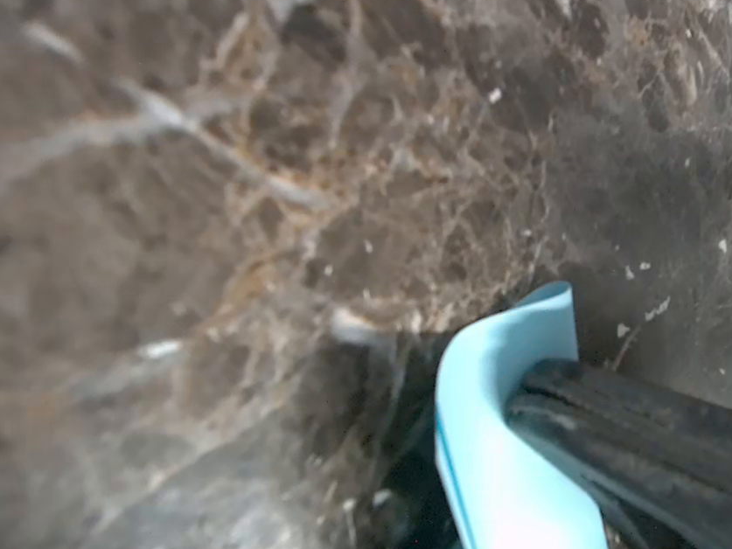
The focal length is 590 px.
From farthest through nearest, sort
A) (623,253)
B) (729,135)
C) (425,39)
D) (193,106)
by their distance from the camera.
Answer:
(729,135), (623,253), (425,39), (193,106)

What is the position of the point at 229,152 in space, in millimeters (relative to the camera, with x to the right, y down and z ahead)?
(-13, -12, 69)

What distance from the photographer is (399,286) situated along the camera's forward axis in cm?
8.3

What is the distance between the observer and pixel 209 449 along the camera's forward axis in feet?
0.215

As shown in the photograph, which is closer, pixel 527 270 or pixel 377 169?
pixel 377 169

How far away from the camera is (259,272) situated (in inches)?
2.75

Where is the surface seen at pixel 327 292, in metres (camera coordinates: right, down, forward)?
(-0.004, 0.002, 0.076)

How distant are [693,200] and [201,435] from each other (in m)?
0.148

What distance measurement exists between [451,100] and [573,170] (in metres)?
0.036

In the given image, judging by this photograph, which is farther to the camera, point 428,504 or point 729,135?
point 729,135

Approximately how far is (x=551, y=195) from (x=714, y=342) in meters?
0.104

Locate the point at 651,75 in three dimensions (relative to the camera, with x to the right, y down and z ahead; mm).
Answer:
(71, -47, 138)

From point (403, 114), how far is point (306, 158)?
0.057 ft

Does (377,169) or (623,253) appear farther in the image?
(623,253)

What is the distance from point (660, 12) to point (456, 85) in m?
0.088

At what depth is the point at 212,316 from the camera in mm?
67

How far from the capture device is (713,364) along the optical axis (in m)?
0.167

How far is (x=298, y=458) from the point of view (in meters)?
0.072

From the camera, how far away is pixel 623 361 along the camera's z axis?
5.00 inches

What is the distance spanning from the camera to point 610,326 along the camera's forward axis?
0.404 ft

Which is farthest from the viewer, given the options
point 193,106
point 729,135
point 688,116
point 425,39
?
point 729,135

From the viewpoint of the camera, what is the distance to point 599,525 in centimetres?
10.6
